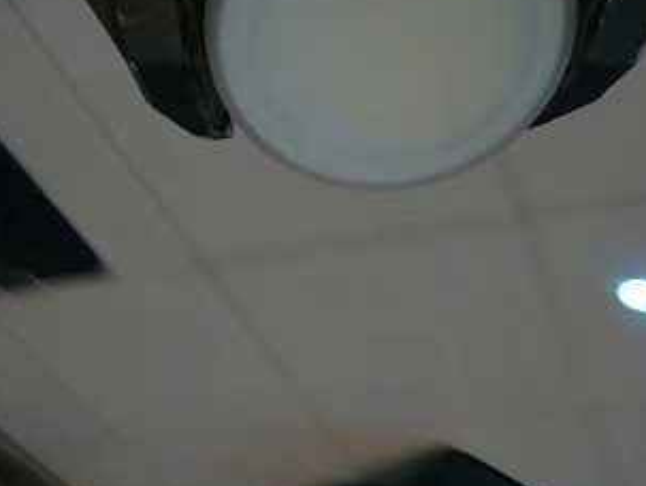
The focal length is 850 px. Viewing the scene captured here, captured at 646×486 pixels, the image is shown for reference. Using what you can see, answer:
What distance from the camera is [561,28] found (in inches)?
3.02

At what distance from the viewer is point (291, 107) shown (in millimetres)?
81

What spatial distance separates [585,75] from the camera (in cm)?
8.2

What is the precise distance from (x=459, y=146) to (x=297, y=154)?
16 mm

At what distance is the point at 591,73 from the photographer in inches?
3.19

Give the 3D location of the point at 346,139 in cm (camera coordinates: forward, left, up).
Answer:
(8.4, -0.2, 1.0)

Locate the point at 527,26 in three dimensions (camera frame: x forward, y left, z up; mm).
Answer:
(76, -18, 20)

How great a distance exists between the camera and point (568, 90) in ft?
0.276

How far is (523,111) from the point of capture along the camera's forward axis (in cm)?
8.2

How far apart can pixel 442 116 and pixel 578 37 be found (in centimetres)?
1.4

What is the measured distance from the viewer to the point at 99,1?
72mm

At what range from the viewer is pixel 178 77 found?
78 mm

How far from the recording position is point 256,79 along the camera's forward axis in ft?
0.260

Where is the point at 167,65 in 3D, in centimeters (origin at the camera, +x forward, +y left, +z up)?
(7.7, 1.4, 1.6)
